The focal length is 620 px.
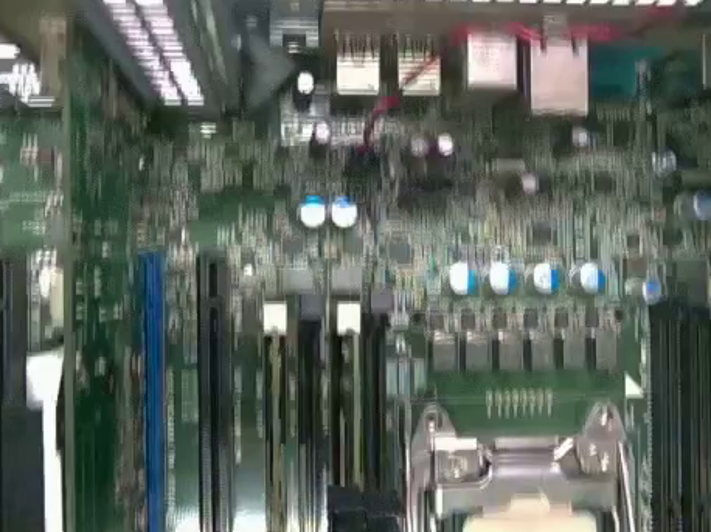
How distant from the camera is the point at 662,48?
0.622 ft

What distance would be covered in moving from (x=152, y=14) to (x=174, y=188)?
0.247 ft

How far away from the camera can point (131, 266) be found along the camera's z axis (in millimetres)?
159

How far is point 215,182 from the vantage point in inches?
7.41

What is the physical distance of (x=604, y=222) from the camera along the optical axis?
202mm

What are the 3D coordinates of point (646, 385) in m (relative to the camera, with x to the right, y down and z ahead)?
(0.094, 0.039, 0.203)

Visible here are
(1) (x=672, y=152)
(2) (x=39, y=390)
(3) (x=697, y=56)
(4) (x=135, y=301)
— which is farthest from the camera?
(1) (x=672, y=152)

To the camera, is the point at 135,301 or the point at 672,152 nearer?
the point at 135,301

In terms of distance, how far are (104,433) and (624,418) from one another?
0.519ft

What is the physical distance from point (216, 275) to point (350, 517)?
0.081 metres

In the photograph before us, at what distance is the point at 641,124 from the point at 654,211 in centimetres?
2.9

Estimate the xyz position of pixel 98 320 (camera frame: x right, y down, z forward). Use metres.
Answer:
(-0.056, 0.012, 0.130)

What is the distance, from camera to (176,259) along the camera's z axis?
0.609 ft

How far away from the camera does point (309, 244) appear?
19.1cm

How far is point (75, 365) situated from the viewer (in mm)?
116

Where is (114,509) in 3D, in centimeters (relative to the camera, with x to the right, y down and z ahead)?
(-5.7, 5.8, 14.0)

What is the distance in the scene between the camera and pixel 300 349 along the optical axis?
186 mm

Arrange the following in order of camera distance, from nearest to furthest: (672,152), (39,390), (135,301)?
(39,390)
(135,301)
(672,152)

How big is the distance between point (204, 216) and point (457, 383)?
0.310 feet

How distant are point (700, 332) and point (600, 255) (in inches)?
1.60

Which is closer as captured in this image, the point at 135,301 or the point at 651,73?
the point at 135,301

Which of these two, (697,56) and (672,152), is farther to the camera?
(672,152)

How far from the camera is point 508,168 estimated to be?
197mm
